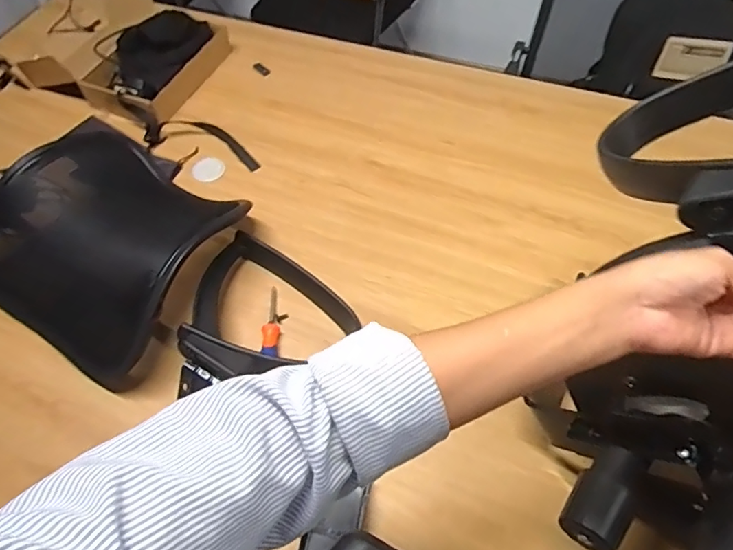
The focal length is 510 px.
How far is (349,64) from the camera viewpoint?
126.4 cm

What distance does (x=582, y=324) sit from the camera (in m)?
0.348

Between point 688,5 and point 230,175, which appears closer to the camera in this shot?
point 230,175

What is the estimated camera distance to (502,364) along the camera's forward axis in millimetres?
343

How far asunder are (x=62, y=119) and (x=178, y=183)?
1.552ft

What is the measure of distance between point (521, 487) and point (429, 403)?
1.468 feet

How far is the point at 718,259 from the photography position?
34.7 cm

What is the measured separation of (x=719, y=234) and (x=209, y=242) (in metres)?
0.687

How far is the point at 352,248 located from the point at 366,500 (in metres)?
0.436

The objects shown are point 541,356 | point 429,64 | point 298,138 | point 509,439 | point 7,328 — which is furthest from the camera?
point 429,64

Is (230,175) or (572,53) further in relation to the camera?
(572,53)

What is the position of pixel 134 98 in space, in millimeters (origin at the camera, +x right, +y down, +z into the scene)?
(-495, -375, 1042)

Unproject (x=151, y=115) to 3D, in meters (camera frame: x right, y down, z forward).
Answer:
(-0.462, -0.342, 1.054)

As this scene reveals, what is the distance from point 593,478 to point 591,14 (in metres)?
1.226

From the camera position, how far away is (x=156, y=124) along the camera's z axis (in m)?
1.066

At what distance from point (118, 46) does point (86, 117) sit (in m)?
0.187

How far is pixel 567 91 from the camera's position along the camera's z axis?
122.8cm

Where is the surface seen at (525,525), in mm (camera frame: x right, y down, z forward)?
(206, 328, 684)

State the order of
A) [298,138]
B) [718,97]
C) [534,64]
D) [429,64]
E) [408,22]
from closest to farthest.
[718,97], [298,138], [429,64], [534,64], [408,22]

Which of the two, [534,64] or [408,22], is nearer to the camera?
[534,64]

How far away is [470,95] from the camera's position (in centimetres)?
122.6

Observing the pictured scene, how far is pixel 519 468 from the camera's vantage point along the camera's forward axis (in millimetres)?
712

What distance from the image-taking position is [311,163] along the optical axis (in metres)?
1.055
